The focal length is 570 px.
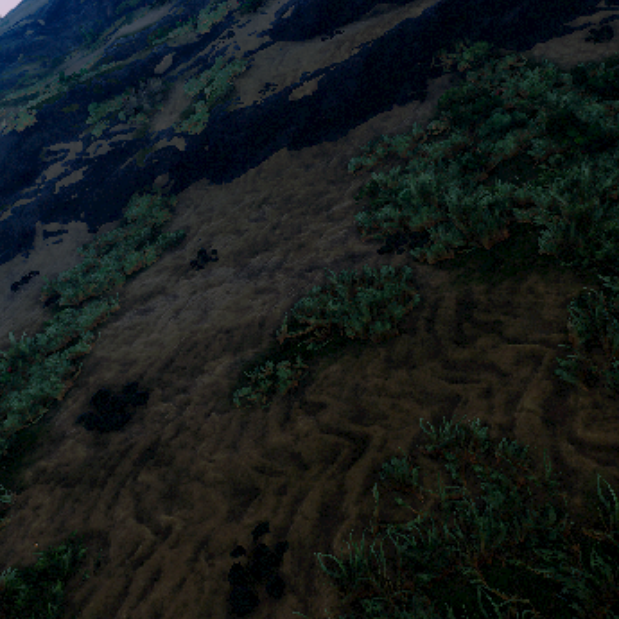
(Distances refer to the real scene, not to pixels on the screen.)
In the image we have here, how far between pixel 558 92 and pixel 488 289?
4553 mm

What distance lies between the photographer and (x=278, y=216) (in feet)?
28.5

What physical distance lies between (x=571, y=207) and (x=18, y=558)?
190 inches

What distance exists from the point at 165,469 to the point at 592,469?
2948 mm

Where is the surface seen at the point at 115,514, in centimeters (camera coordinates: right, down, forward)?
(-136, 140, 427)

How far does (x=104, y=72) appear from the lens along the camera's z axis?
1672 centimetres

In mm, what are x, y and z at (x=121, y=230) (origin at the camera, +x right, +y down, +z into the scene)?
(-3855, -1667, 11709)

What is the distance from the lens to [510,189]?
5.69 m

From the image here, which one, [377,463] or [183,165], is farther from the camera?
[183,165]

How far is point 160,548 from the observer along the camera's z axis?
3776 mm

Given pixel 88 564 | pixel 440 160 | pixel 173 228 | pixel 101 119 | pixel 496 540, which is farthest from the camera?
pixel 101 119

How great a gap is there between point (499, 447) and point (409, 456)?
49 cm

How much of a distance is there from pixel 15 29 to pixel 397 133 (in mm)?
26004

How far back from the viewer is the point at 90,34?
23049 mm

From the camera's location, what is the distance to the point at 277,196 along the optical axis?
9457mm

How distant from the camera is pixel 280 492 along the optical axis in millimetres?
3734

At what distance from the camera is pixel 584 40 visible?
28.2 ft

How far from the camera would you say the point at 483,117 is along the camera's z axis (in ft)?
25.9

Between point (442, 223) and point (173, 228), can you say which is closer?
point (442, 223)

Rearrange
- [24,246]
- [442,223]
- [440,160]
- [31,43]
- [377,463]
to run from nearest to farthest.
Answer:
[377,463] < [442,223] < [440,160] < [24,246] < [31,43]

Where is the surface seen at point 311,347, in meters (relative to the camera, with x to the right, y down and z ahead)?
(0.02, 0.29, 4.95)

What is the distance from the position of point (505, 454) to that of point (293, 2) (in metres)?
13.6

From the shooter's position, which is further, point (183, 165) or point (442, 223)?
point (183, 165)
